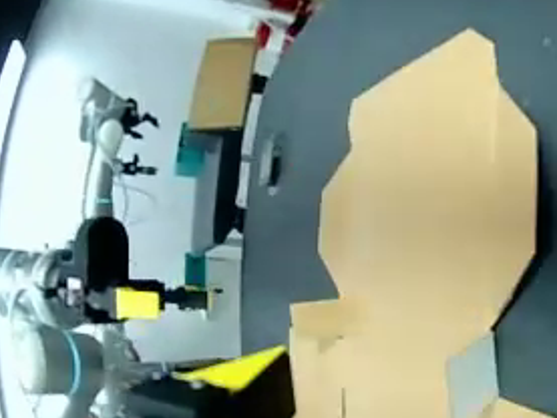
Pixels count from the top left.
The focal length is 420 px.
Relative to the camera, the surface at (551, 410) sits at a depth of 14.9 cm.
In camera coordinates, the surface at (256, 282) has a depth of 72.1 cm.
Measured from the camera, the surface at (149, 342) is 296.1 cm away.
